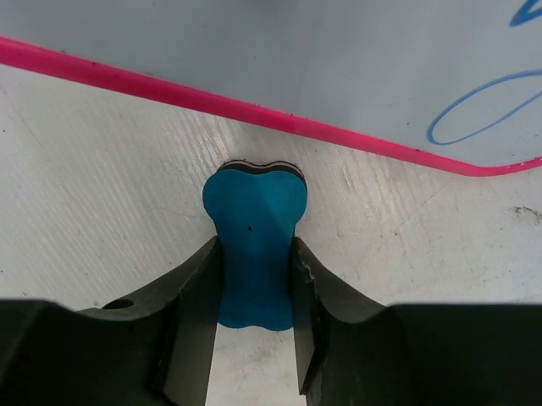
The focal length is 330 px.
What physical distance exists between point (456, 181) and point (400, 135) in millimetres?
31

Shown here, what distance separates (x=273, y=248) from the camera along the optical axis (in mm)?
134

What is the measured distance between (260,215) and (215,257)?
0.02 m

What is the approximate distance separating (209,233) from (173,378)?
8.6 centimetres

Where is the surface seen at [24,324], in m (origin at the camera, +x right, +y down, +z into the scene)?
(-0.025, 0.012, 0.033)

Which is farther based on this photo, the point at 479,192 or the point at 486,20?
the point at 479,192

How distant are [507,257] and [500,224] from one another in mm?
17

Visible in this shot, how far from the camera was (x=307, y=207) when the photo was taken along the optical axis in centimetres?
14.5

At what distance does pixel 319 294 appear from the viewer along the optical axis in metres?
0.08

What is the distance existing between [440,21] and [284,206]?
87mm

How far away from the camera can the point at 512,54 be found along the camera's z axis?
0.391 ft

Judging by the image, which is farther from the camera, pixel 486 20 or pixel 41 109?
pixel 41 109

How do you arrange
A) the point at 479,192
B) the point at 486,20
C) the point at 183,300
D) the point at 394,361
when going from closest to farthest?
the point at 394,361
the point at 183,300
the point at 486,20
the point at 479,192

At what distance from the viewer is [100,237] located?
0.517ft

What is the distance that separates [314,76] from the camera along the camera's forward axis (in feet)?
0.41

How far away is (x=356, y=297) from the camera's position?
0.269 feet

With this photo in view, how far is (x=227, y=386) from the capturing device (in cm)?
18.6

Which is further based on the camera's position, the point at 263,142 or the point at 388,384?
the point at 263,142

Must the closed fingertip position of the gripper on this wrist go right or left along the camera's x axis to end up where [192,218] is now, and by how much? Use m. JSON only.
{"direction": "left", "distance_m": 0.029}

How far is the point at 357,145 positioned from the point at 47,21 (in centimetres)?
13.0

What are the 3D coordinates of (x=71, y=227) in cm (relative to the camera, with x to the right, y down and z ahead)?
(-9.5, 0.9, 15.7)

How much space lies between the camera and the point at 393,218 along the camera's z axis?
144 millimetres

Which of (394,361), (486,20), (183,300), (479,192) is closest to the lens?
(394,361)

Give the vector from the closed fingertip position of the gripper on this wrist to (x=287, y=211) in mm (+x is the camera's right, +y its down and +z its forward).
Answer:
(13, -15, -20)

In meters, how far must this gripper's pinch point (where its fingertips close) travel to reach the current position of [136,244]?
0.06

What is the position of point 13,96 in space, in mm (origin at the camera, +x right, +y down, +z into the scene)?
(-108, -47, 137)

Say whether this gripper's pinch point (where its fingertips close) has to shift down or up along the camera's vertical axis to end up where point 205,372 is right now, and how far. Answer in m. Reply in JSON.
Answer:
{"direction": "down", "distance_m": 0.035}
